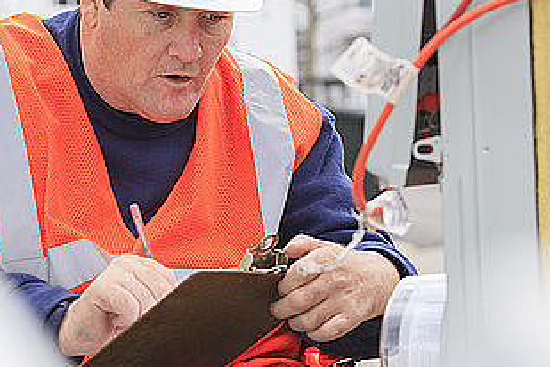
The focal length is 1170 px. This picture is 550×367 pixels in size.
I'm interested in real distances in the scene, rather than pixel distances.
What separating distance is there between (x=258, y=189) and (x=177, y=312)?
632mm

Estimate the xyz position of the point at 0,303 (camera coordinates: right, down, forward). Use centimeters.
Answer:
(-42, 19, 180)

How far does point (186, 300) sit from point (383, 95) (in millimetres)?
412

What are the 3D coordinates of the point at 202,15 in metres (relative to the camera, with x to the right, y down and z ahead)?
(-0.12, -0.28, 1.93)

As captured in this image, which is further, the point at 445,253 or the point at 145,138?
the point at 145,138

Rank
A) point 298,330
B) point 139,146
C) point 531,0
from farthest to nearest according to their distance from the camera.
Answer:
point 139,146, point 298,330, point 531,0

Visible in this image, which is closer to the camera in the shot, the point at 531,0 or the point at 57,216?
the point at 531,0

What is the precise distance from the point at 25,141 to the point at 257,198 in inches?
16.7

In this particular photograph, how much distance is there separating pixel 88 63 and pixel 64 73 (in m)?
0.05

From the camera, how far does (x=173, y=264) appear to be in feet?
6.64

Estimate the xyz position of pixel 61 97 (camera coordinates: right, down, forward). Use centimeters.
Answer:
(-37, -15, 204)

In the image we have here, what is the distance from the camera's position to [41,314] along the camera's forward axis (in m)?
1.79

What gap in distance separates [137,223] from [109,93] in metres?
0.26

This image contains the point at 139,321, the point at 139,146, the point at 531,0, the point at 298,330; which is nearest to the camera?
the point at 531,0

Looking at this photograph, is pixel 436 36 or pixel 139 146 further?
pixel 139 146

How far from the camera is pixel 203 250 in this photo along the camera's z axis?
2.05 metres

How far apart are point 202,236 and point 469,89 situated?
0.92 metres

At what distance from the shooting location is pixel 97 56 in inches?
81.2

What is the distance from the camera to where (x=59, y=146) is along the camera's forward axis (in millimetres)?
1991

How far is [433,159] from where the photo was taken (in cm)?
131

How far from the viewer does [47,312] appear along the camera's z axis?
1.79 metres

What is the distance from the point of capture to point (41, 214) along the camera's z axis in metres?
1.94

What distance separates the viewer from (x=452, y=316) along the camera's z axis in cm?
125
